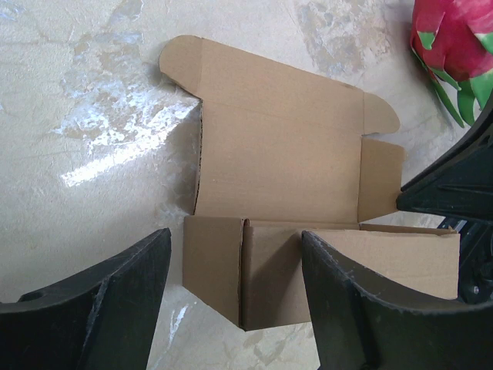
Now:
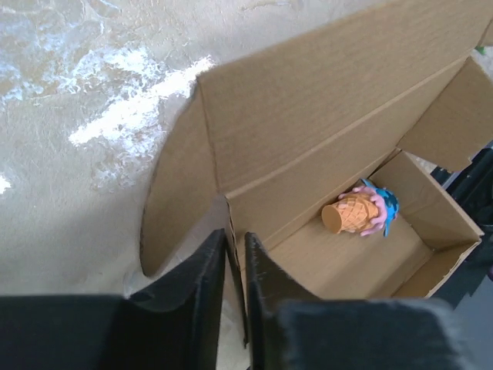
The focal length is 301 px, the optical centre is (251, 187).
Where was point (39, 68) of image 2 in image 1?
[123, 120]
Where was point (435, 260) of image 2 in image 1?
hidden
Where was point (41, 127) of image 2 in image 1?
[118, 169]
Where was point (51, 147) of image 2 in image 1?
[124, 187]
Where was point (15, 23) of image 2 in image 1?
[111, 83]
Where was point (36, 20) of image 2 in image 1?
[127, 81]
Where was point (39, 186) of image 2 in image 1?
[110, 222]
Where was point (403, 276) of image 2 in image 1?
hidden
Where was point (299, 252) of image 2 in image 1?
hidden
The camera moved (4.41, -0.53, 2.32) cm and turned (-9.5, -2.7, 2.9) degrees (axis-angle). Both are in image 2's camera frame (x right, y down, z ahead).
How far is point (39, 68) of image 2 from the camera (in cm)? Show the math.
Match in image 1: (123, 120)
Lens distortion: small
With the camera's turn undone = (123, 120) rotated by (9.5, 2.7, -2.9) degrees = (129, 74)
Disparity in x = 129 - 39 = 90 px
Pixels from centre = 129 - 251 = -122 px
Depth = (focal length · move right - pixels from centre · move ahead) / disparity = (301 · 4.41 - (-122) · 2.32) / 90 = (1327.41 - (-283.04)) / 90 = 1610.45 / 90 = 17.9 cm
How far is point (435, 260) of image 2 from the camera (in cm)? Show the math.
Match in image 1: hidden, so can't triangulate
Depth by eye ≈ 26.6 cm
